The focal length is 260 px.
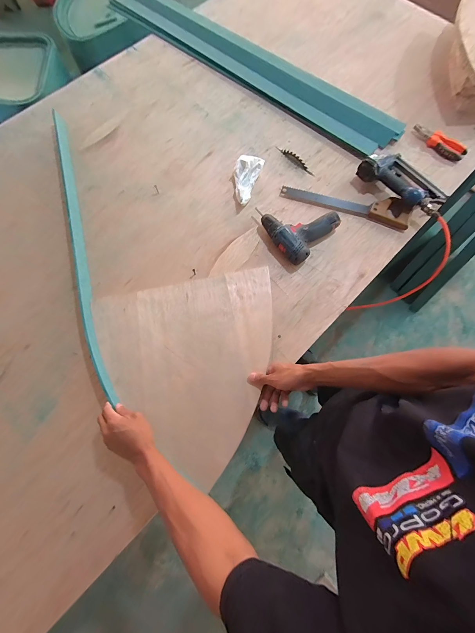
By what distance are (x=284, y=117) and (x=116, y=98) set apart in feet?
1.905

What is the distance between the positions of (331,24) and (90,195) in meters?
1.131

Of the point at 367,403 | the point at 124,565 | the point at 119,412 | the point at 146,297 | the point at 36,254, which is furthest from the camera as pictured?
the point at 124,565

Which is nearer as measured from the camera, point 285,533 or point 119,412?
point 119,412

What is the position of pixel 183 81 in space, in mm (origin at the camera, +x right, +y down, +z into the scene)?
(-187, -816, 904)

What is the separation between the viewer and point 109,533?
52.9 cm

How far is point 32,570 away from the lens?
48.9cm

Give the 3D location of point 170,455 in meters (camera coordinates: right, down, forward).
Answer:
(-0.153, 0.315, 0.588)

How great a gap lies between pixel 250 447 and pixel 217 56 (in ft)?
5.381

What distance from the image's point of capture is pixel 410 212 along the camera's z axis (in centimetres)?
73.6

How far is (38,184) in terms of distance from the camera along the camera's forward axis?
0.817 m

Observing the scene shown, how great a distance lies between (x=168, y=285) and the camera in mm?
677

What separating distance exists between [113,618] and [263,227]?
1684 millimetres

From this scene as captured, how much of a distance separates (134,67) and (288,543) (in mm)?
2028

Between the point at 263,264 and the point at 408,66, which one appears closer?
the point at 263,264

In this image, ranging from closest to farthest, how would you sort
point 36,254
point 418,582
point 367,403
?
point 418,582
point 367,403
point 36,254

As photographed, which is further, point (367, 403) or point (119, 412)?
point (119, 412)

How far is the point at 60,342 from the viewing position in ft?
2.102

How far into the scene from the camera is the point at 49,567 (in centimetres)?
49.3

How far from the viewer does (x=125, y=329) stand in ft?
2.054

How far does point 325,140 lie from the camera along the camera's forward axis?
33.17 inches

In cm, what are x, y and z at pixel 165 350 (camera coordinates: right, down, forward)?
(-17.0, 8.1, 61.6)

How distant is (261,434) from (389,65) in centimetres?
158.2
